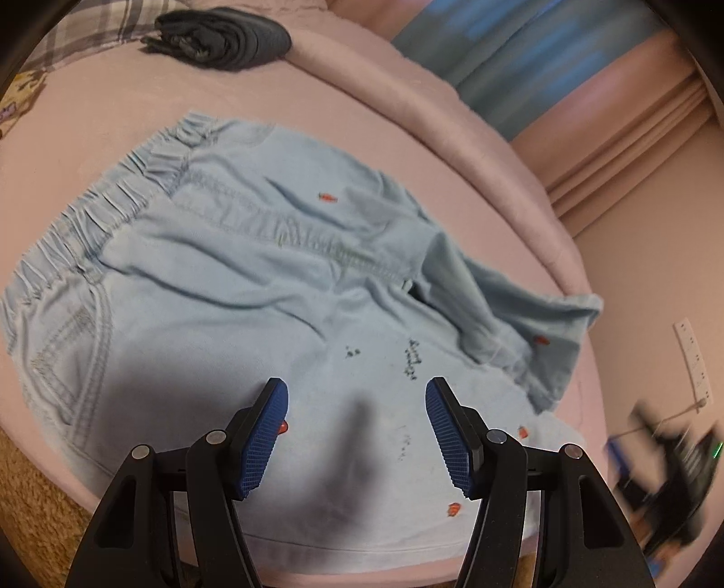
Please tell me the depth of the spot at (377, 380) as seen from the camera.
6.8 in
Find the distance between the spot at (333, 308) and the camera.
6.9 in
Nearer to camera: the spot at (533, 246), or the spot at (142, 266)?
the spot at (142, 266)
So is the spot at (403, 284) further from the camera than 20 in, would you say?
no
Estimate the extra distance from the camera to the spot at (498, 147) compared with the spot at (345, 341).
25.6 in
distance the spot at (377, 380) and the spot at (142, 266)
6.0 in
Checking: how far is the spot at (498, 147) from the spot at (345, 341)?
39.9 in
